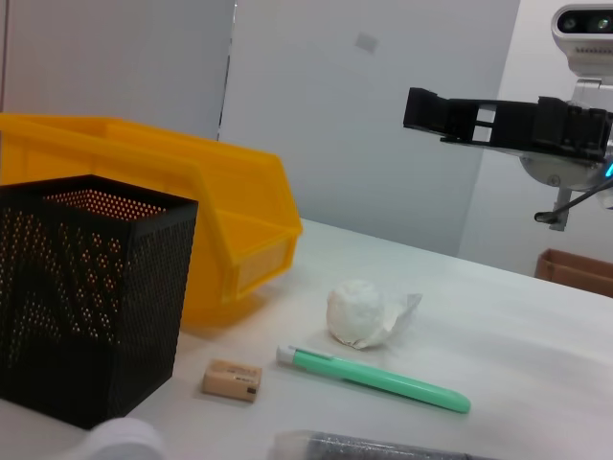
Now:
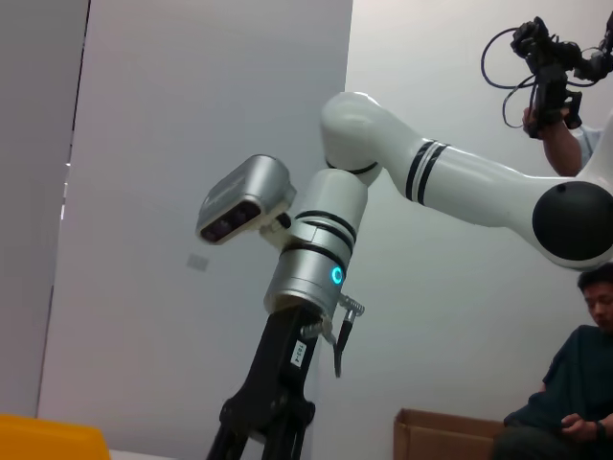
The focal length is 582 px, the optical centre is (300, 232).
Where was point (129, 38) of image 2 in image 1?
out of view
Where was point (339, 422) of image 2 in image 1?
[479, 251]
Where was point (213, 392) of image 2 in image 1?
[369, 174]
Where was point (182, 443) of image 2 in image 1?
[337, 216]
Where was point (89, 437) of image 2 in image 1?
[269, 161]
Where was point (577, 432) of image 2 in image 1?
out of view
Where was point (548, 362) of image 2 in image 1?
out of view
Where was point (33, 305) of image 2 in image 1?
[212, 71]
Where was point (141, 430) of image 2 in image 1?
[301, 200]
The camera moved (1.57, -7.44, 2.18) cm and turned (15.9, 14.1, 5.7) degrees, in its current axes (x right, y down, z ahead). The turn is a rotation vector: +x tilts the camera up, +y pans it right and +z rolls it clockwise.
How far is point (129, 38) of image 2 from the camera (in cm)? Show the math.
Same point in image 1: out of view, so can't triangulate
Depth: about 89.2 cm
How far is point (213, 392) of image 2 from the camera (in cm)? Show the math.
Same point in image 1: (369, 174)
Lens distortion: small
Corrected for the turn = (369, 174) rotated by (-15.9, -14.1, -5.7) degrees = (226, 338)
Shift in y = 338 - 392 = -54 px
Pixels from centre = 338 - 232 = 106 px
Depth = (focal length * move down - pixels from centre * move ahead) / shift = (582 * (-7.44) - 106 * 2.18) / (-54) = (-4330.08 - 231.08) / (-54) = -4561.16 / (-54) = 84.5 cm
